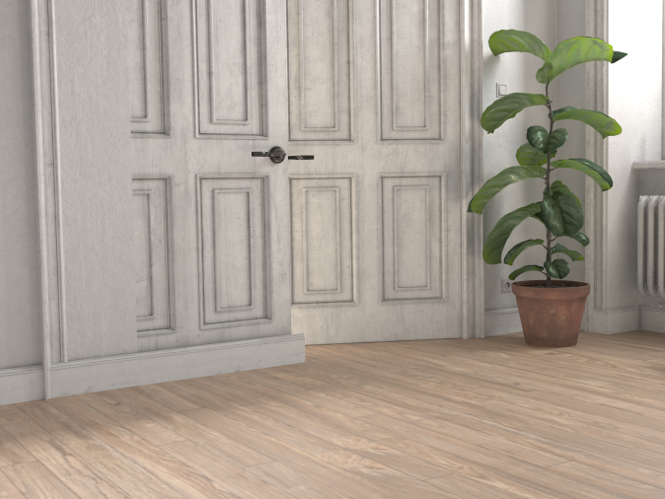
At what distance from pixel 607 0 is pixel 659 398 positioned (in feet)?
7.74

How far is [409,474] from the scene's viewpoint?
2.51 meters

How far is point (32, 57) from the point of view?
338 cm

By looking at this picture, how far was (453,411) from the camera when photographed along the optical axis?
10.6 feet

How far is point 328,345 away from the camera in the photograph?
4.61 meters

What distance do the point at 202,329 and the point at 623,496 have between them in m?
2.10

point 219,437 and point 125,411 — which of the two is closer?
point 219,437

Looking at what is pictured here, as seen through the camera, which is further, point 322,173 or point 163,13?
point 322,173

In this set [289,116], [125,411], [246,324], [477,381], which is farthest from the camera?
[289,116]

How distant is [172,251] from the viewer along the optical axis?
381 cm

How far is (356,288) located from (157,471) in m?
2.23

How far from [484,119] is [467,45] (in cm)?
42

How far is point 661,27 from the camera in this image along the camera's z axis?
16.4 feet

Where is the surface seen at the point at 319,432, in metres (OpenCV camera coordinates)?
(-0.05, 0.62, 2.96)

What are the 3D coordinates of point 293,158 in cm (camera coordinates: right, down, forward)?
(-20, -47, 446)

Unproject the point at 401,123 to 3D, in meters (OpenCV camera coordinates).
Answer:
(0.36, -0.67, 4.66)

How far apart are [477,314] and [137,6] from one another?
7.84 ft

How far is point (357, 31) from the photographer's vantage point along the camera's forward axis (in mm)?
4561

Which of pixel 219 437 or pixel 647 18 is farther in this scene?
pixel 647 18

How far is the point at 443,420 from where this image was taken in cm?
310

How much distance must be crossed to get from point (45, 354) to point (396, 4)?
8.33 ft

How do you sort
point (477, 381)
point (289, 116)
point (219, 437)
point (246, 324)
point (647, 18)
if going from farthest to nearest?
point (647, 18) > point (289, 116) > point (246, 324) > point (477, 381) > point (219, 437)

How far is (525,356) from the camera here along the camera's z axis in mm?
4245
